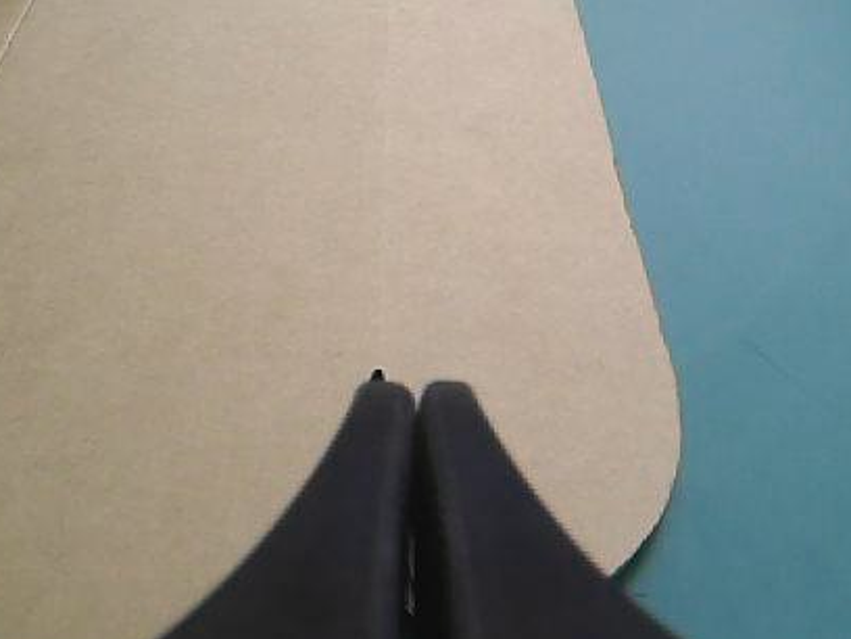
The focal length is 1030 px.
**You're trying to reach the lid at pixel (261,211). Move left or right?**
left

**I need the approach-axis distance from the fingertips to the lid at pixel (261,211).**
approx. 27.0 centimetres

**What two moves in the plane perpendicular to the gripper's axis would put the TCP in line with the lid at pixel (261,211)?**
left 5.7 centimetres, down 8.0 centimetres

